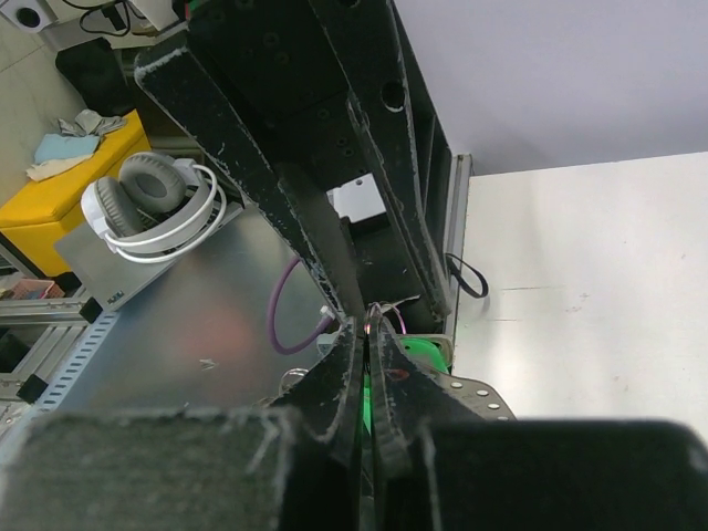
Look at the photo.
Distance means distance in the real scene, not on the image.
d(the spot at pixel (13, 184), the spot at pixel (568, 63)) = 2.585 m
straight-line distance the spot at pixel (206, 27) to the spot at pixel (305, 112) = 0.039 m
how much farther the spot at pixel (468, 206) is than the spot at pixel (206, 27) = 0.466 m
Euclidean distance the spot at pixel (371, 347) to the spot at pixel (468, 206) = 0.522 m
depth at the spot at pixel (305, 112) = 0.164 m
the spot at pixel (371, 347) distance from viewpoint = 0.115 m
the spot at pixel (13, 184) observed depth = 2.335 m
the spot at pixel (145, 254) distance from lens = 0.684 m
